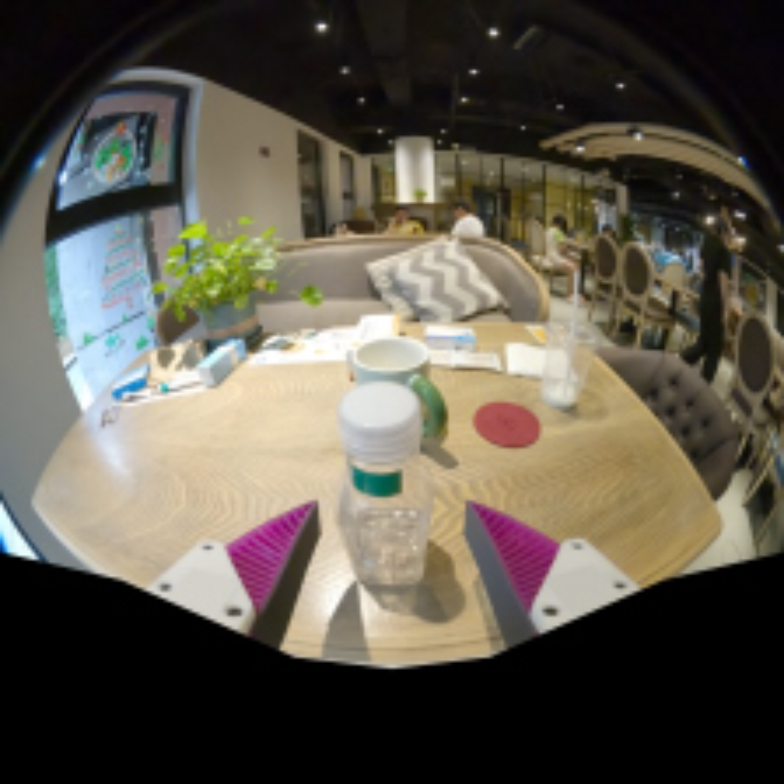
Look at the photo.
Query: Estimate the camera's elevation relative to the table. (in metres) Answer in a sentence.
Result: The camera is 0.247 metres above the table.
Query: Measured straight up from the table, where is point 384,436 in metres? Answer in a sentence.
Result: Measured up from the table, point 384,436 is at 0.157 metres.
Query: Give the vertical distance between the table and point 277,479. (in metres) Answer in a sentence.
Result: Measured up from the table, point 277,479 is at 0.000 metres.
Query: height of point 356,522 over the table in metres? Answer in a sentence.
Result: Measured up from the table, point 356,522 is at 0.094 metres.
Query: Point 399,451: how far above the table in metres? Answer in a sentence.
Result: Point 399,451 is 0.146 metres above the table.
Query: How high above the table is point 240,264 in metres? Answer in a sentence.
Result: Point 240,264 is 0.177 metres above the table.
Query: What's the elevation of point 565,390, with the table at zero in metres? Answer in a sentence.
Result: Point 565,390 is 0.030 metres above the table.
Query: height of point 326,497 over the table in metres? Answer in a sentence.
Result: Relative to the table, the height of point 326,497 is 0.000 metres.
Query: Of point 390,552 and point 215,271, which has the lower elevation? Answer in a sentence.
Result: Of point 390,552 and point 215,271, point 390,552 is lower.
